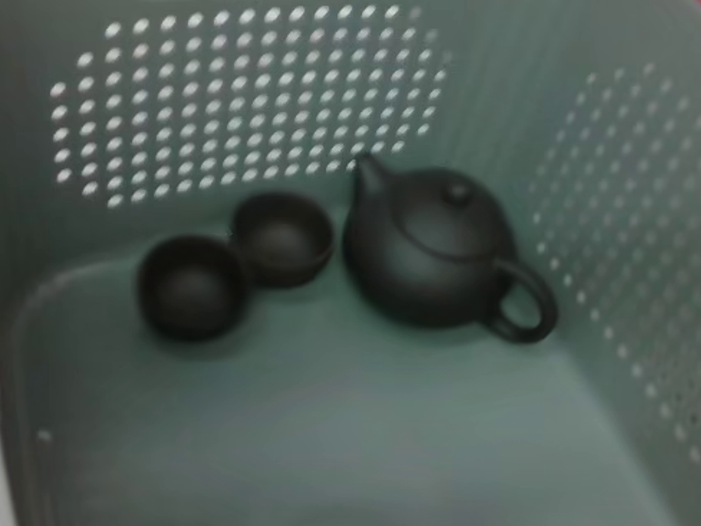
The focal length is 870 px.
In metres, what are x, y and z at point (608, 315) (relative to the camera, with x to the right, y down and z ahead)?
(0.112, 0.023, 0.378)

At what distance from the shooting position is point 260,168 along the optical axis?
0.39 metres

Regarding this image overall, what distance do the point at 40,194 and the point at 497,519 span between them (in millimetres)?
219

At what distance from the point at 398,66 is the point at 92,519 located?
21.5 centimetres

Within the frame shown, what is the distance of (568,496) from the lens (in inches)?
14.22

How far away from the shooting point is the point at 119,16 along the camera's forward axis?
11.97 inches

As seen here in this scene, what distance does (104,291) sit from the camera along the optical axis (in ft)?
1.25

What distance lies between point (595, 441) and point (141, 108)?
0.24 metres

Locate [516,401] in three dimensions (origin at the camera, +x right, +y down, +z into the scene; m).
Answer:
(0.074, 0.062, 0.387)

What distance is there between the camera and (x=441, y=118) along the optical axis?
400 mm

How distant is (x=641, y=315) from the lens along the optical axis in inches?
14.17

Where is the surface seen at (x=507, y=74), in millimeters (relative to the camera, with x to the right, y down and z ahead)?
(69, -83, 382)

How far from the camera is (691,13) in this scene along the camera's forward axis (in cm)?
30.8

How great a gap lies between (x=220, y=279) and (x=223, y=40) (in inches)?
4.18

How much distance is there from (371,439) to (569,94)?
6.62 inches

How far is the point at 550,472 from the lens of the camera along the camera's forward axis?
1.203ft

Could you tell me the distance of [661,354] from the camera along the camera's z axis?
35.4 centimetres

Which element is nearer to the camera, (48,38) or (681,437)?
(48,38)

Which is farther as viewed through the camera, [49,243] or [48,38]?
[49,243]

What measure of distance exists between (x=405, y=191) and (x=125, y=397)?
0.14 metres

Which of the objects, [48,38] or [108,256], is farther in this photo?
[108,256]
